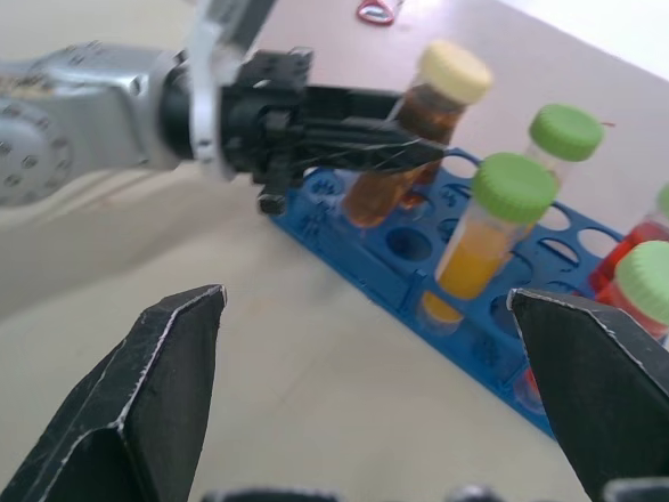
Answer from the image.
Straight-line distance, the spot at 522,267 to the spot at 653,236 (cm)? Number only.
6.6
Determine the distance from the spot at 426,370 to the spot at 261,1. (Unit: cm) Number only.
21.0
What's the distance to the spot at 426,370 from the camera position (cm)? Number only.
25.7
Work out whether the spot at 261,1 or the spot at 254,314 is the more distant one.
spot at 254,314
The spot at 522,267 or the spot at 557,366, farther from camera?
spot at 522,267
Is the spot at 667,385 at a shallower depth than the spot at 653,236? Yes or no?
Yes
